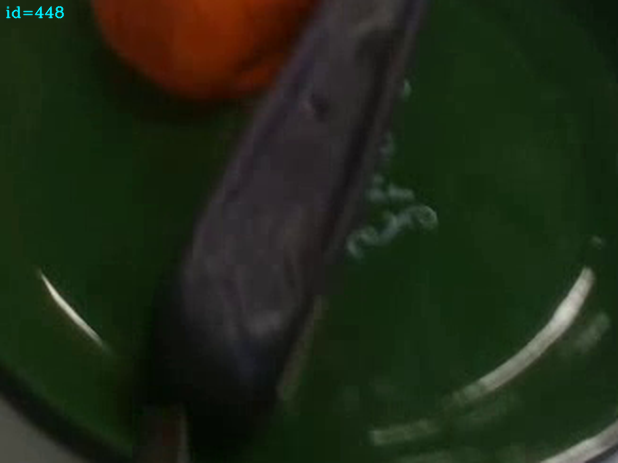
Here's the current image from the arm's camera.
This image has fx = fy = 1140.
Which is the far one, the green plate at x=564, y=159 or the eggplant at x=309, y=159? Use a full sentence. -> In terms of distance to the camera, between the green plate at x=564, y=159 and the eggplant at x=309, y=159 the larger belongs to the green plate.
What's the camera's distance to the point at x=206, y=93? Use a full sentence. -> The estimated depth of the point at x=206, y=93 from the camera is 12 inches.
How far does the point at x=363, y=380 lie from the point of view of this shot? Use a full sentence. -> In camera coordinates, the point at x=363, y=380 has a depth of 11 inches.
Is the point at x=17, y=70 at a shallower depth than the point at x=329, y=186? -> no
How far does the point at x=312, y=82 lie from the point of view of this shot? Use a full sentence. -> From the viewpoint of this photo, the point at x=312, y=82 is 11 inches away.
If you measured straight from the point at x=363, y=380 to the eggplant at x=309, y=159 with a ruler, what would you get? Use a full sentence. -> The point at x=363, y=380 and the eggplant at x=309, y=159 sit about 2 inches from each other.
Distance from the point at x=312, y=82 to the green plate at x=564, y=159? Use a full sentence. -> The segment joining the green plate at x=564, y=159 and the point at x=312, y=82 has a length of 3 inches.
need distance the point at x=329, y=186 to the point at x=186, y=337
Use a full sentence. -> The distance separating the point at x=329, y=186 and the point at x=186, y=337 is roughly 2 inches.
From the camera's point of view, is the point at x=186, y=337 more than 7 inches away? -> yes
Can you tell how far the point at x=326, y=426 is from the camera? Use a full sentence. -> As far as I can tell, the point at x=326, y=426 is 11 inches from the camera.
